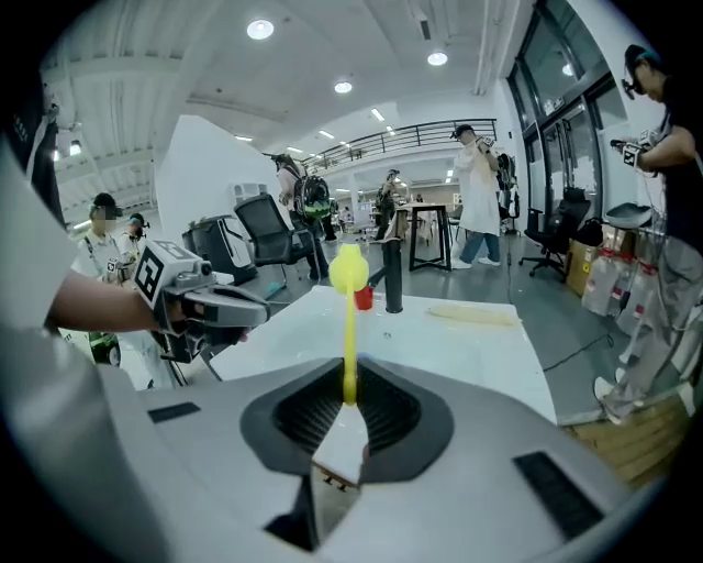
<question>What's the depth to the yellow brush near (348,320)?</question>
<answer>approximately 13 centimetres</answer>
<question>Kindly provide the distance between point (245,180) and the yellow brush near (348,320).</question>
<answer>approximately 439 centimetres</answer>
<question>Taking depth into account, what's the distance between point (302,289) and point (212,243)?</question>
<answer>approximately 144 centimetres</answer>
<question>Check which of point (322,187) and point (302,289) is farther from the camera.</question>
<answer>point (302,289)</answer>
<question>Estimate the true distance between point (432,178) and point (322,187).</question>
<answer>approximately 491 centimetres</answer>
